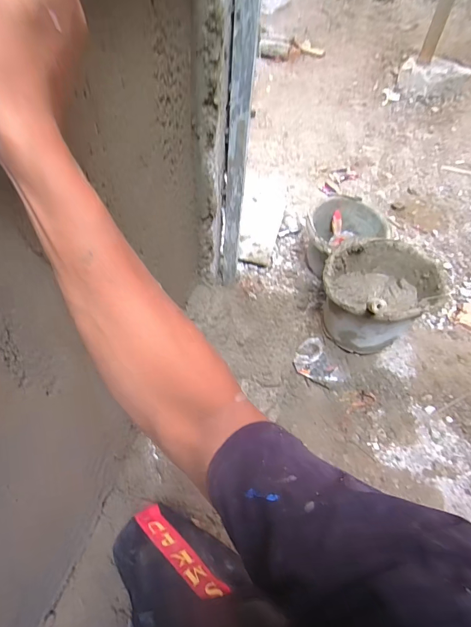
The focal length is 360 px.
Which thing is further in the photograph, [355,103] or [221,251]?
[355,103]

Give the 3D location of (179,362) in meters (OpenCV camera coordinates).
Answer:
(-0.044, 0.039, 0.275)

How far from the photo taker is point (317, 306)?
1.100m

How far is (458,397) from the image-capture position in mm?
962

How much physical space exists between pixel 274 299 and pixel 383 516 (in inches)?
36.11

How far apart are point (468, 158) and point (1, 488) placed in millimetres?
1824

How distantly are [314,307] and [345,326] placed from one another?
0.571 ft

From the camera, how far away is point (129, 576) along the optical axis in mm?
542

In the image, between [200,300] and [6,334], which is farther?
[200,300]

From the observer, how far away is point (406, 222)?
136.8cm

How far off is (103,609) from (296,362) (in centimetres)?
69.1

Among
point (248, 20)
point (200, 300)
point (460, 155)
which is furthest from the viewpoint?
point (460, 155)

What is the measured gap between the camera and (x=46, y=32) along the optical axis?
0.221 m

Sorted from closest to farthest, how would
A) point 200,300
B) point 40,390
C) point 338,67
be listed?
point 40,390, point 200,300, point 338,67

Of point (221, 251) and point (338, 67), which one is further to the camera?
point (338, 67)

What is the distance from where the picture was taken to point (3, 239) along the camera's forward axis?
12.49 inches

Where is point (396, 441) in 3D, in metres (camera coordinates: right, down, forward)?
(0.402, 0.328, 0.900)

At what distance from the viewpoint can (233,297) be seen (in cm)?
107.0

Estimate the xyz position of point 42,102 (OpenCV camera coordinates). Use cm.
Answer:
(-11.4, -12.1, 22.4)

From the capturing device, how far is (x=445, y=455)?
0.881m

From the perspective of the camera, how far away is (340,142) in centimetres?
158.3

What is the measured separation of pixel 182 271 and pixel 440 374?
2.409 ft

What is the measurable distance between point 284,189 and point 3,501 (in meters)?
1.297
